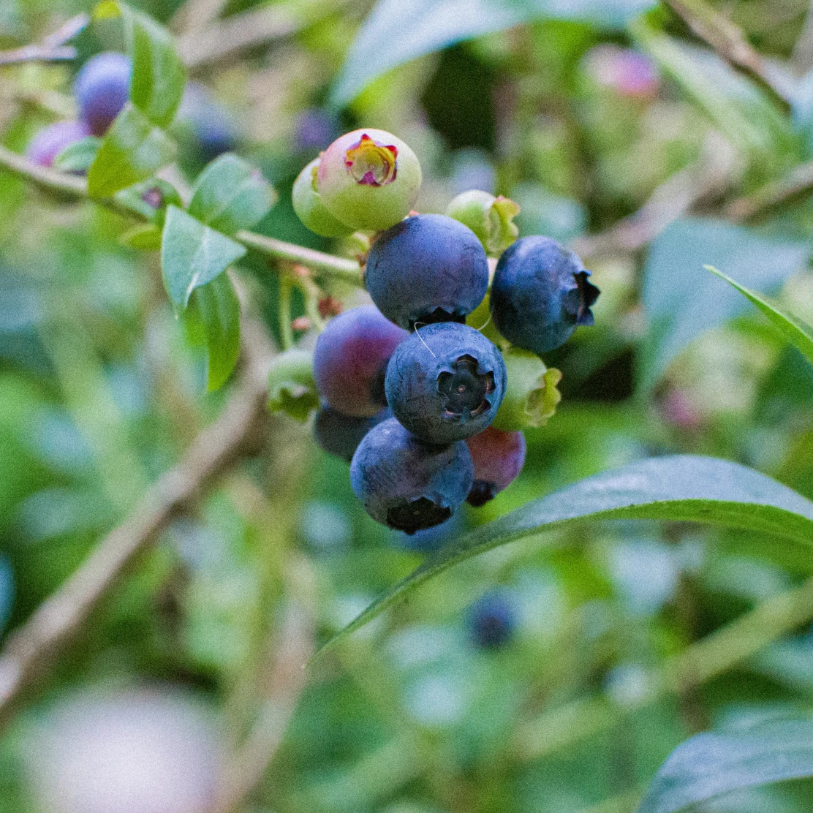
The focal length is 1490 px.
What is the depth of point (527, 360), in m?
0.176
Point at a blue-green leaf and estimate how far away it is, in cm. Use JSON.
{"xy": [646, 504], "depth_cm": 16.3}
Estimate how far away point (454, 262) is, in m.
0.162
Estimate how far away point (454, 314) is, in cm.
16.4
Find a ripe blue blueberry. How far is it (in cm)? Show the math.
Pixel: (427, 270)
Opposite edges: (366, 278), (487, 265)
Size in the image = sqrt((487 - 366)^2 + (278 - 265)^2) = 122 px
Real size: about 1.3 cm
Distance = focal length * real size / size in the image = 1490 * 1.3 / 122 = 15.9 cm
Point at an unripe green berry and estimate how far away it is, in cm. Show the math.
Pixel: (368, 179)
Opposite edges: (319, 174), (418, 186)
Size in the image = sqrt((418 - 319)^2 + (186 - 174)^2) = 100 px
Real size: about 1.1 cm
Distance = focal length * real size / size in the image = 1490 * 1.1 / 100 = 16.4 cm
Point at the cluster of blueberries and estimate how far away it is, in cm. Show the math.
Pixel: (430, 335)
Opposite edges: (399, 140), (451, 517)
Size in the image = sqrt((451 - 399)^2 + (517 - 140)^2) = 381 px
Real size: about 4.3 cm
Distance = focal length * real size / size in the image = 1490 * 4.3 / 381 = 16.8 cm
